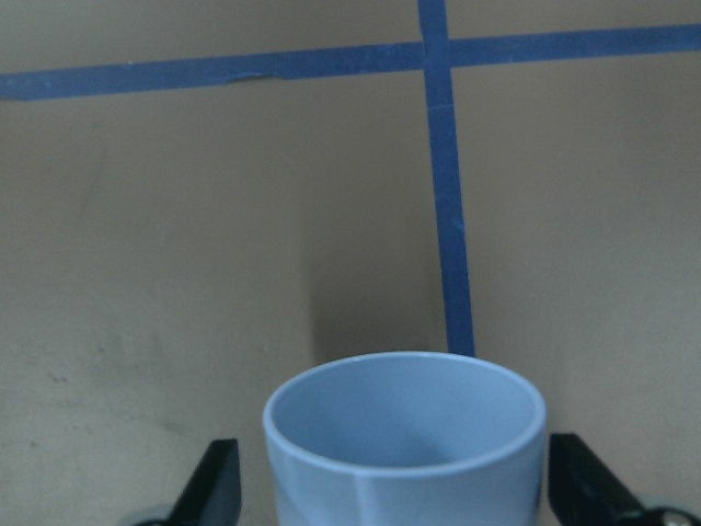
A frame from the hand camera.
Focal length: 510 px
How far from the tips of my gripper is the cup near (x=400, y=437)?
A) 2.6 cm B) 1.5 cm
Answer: B)
